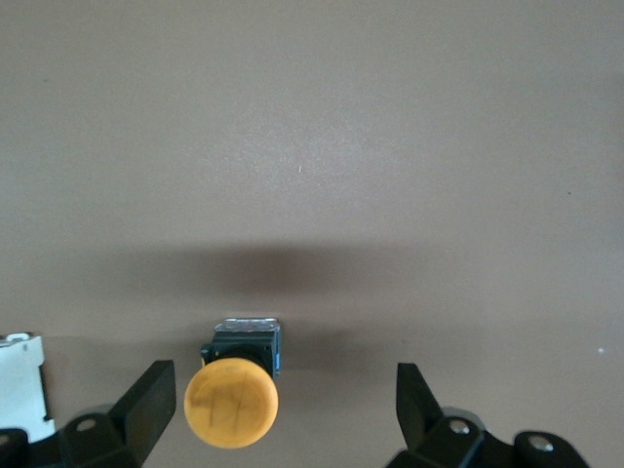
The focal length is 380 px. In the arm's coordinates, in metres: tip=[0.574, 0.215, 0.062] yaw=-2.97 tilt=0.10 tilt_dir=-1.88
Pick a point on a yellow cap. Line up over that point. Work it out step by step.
Yellow cap: at (230, 399)
Where the gripper would land: (291, 328)
Gap right in the picture ≈ -0.024 m
Gap up in the picture ≈ -0.007 m
Picture right, in the arm's axes = (cos(yaw), sin(yaw)) = (cos(-2.97), sin(-2.97)) = (-0.985, -0.171)
Picture up, in the arm's axes = (-sin(yaw), cos(yaw)) = (0.171, -0.985)
Move = gap right * picture right + gap up * picture up = -0.024 * (-0.985, -0.171) + (-0.007) * (0.171, -0.985) = (0.022, 0.011) m
Target = tip + move = (0.574, 0.215) + (0.022, 0.011) = (0.596, 0.226) m
Length of the move = sqrt(0.022^2 + 0.011^2) = 0.025 m
Already lined up (within 0.02 m)? 0.025 >= 0.02, so no
